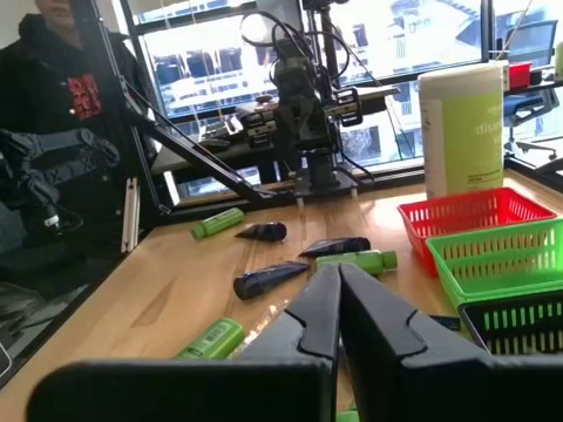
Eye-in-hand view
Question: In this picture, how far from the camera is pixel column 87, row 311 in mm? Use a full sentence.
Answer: Pixel column 87, row 311 lies at roughly 512 millimetres from the camera.

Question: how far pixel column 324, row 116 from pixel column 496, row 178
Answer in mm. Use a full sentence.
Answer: The vector from pixel column 324, row 116 to pixel column 496, row 178 has a length of 254 millimetres.

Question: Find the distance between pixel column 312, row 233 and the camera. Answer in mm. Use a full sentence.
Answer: Pixel column 312, row 233 is at a depth of 602 millimetres.

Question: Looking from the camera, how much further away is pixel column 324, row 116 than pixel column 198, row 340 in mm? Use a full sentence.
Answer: Compared with pixel column 198, row 340, pixel column 324, row 116 is farther from the lens by 208 millimetres.

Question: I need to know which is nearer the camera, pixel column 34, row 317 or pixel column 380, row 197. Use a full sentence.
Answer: Between pixel column 34, row 317 and pixel column 380, row 197, the one that comes first in depth is pixel column 34, row 317.

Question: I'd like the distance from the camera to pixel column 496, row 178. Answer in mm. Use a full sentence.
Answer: From the lens, pixel column 496, row 178 is about 485 millimetres away.

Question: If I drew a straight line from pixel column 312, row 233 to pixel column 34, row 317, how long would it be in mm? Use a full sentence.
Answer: Measured in 3D, the distance from pixel column 312, row 233 to pixel column 34, row 317 is 404 millimetres.

